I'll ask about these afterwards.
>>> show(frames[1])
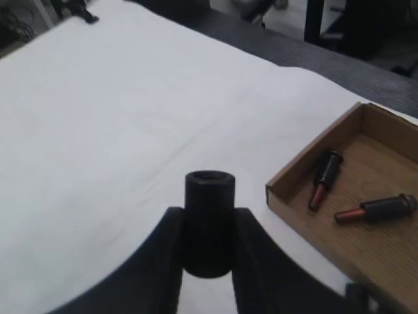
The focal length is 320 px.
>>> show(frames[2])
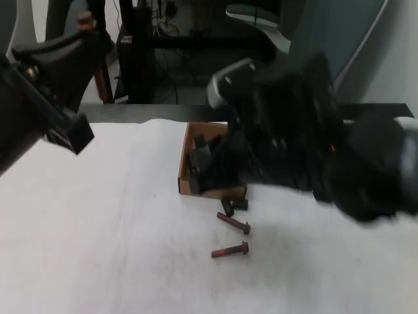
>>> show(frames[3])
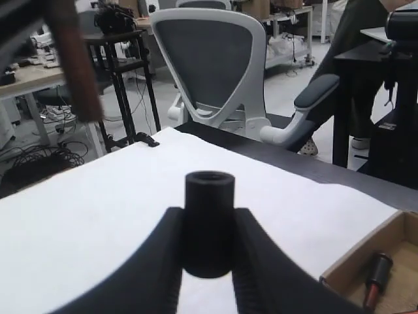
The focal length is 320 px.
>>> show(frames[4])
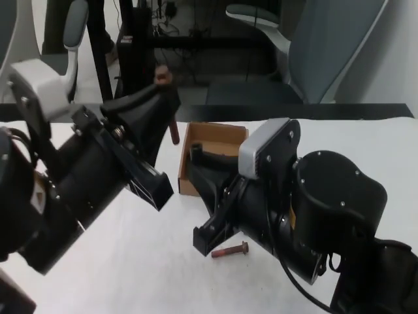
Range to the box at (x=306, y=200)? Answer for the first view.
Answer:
That's 33.2 centimetres.
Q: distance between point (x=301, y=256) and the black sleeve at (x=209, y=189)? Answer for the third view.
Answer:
33.0 centimetres
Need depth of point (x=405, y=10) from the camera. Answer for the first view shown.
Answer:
I'd say 158.2 centimetres.
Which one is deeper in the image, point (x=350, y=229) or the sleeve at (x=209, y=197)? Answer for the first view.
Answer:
Probably point (x=350, y=229).
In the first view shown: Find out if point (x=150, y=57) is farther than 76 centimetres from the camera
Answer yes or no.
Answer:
No.
